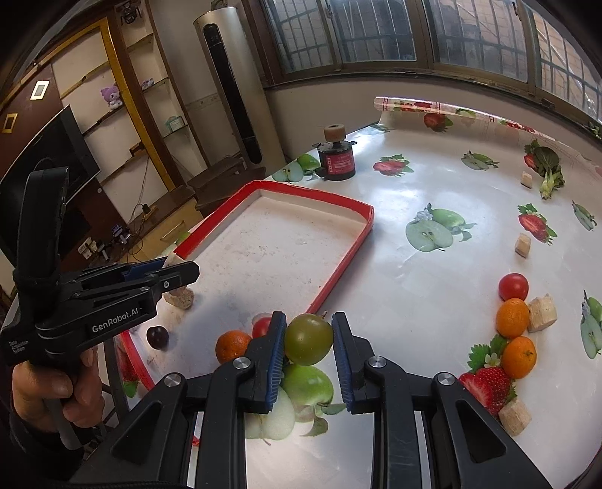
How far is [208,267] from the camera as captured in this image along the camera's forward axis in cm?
28.3

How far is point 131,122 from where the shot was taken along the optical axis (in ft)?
3.95

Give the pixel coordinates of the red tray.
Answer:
[341,263]

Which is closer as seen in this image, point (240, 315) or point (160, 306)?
point (240, 315)

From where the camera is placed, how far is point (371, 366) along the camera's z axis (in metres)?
0.07

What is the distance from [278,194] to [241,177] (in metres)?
0.97

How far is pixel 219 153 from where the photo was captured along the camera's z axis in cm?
191.5

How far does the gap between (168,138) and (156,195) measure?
1.727ft

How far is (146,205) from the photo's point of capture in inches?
59.28

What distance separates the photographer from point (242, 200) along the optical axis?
344 millimetres

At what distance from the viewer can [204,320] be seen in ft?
0.76

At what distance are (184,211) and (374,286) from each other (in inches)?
67.98

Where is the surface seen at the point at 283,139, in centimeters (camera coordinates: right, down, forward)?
(-22.7, -115.4, 201.5)

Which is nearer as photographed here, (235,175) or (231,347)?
(231,347)

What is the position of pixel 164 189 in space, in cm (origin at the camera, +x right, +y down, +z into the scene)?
(-127.7, -62.9, 173.4)

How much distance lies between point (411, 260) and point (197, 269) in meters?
0.21

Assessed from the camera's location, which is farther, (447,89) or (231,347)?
(447,89)

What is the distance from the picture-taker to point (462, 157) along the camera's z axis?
1.165ft
